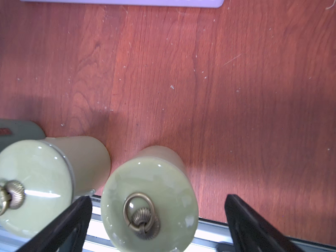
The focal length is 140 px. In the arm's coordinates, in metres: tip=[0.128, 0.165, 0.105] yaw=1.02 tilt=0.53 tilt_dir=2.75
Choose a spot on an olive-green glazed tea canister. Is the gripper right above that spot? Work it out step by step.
Olive-green glazed tea canister: at (149, 181)
Spot straight below the gripper: (161, 201)
Offset right in the picture ≈ -0.009 m
Offset up in the picture ≈ 0.012 m
Picture right, in the arm's axes = (cos(yaw), sin(yaw)) = (cos(1.02), sin(1.02)) = (0.523, 0.852)
Picture up, in the arm's axes = (-sin(yaw), cos(yaw)) = (-0.852, 0.523)
Move = offset right * picture right + offset up * picture up = -0.009 * (0.523, 0.852) + 0.012 * (-0.852, 0.523) = (-0.015, -0.001) m
Target = tip + move = (0.128, 0.165) + (-0.015, -0.001) = (0.113, 0.164) m
Distance to move = sqrt((-0.015)^2 + (-0.001)^2) = 0.015 m
Lined up (within 0.02 m)? 0.015 < 0.02, so yes
